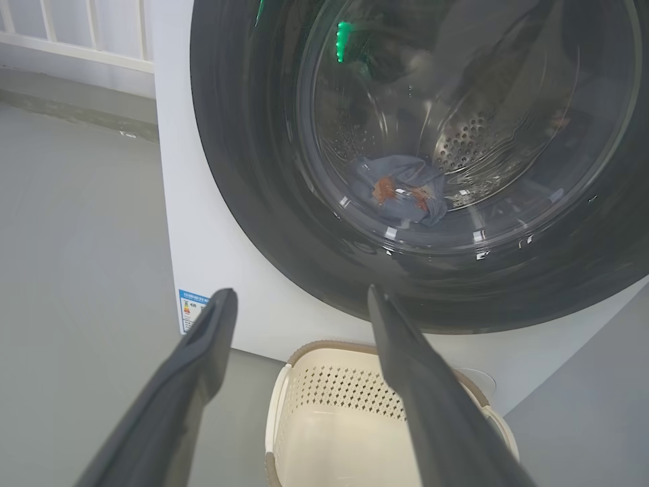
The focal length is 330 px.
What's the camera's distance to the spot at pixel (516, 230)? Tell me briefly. Somewhere near 0.355 meters.
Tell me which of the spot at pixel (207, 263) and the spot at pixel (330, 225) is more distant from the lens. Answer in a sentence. The spot at pixel (207, 263) is further away.
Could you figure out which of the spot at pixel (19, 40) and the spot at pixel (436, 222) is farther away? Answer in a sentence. The spot at pixel (19, 40) is the more distant one.
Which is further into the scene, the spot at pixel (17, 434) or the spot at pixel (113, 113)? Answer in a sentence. The spot at pixel (113, 113), it's more distant.
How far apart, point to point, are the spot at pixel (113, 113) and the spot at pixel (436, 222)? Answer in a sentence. That's roughly 1.032 meters.
